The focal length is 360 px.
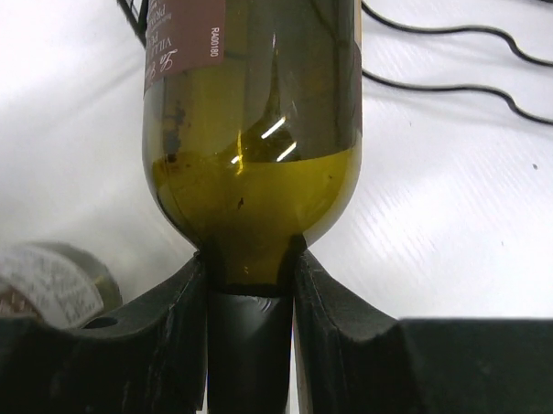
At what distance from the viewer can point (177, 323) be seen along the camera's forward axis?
7.9 centimetres

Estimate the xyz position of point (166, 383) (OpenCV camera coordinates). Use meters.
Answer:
(-0.022, 0.035, 0.070)

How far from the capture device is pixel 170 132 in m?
0.100

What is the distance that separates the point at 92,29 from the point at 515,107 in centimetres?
25.3

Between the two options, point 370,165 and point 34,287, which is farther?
point 370,165

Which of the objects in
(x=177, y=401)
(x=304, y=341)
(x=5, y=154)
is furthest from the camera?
(x=5, y=154)

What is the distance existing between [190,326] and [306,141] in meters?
0.059

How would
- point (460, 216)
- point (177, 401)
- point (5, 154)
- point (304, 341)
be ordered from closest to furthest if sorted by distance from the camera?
1. point (177, 401)
2. point (304, 341)
3. point (5, 154)
4. point (460, 216)

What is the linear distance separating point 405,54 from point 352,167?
0.138 metres

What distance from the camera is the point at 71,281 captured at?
0.459 ft

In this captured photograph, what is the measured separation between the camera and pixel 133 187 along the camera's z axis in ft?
0.632

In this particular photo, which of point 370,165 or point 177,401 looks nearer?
point 177,401

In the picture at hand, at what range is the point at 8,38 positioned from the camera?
18.6 cm

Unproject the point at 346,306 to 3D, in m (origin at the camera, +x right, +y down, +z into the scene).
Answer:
(0.017, 0.024, 0.086)

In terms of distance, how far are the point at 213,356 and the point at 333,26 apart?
0.350 feet

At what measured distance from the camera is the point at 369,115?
21.1 cm

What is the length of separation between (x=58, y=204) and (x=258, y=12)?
153 millimetres

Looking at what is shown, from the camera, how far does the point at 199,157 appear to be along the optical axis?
3.84 inches

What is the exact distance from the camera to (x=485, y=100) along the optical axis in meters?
0.221

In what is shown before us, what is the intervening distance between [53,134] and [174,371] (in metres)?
0.165

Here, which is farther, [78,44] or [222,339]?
[78,44]

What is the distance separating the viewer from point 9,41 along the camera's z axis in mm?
186

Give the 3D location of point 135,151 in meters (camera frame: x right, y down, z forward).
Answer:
(-0.077, -0.030, 0.193)
